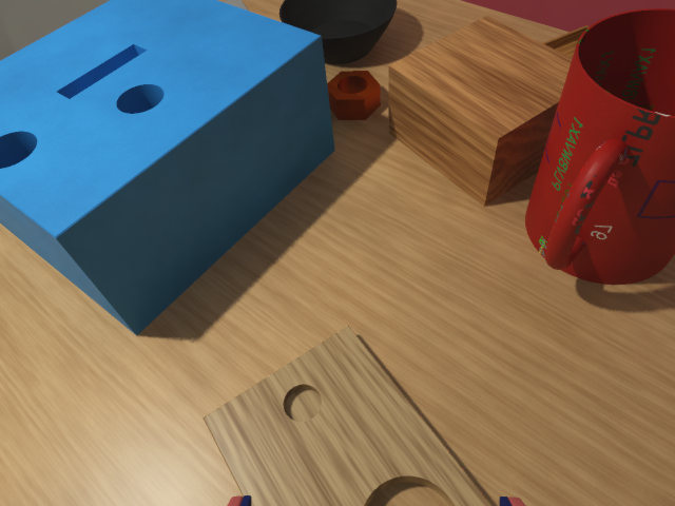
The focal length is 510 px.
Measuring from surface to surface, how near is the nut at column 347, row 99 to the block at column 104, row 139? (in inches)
1.0 inches
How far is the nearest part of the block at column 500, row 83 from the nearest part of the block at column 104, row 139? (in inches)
1.5 inches
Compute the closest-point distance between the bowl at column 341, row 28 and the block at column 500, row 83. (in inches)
2.4 inches
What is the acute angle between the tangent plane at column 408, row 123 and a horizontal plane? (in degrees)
90°
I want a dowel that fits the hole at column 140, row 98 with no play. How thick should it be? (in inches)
0.9 inches
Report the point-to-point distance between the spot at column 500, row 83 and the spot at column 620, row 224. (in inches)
4.1 inches
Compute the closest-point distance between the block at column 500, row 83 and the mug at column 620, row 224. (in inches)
0.4 inches
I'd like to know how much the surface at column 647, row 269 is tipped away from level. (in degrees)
89°
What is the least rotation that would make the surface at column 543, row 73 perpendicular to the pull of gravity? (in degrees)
0°
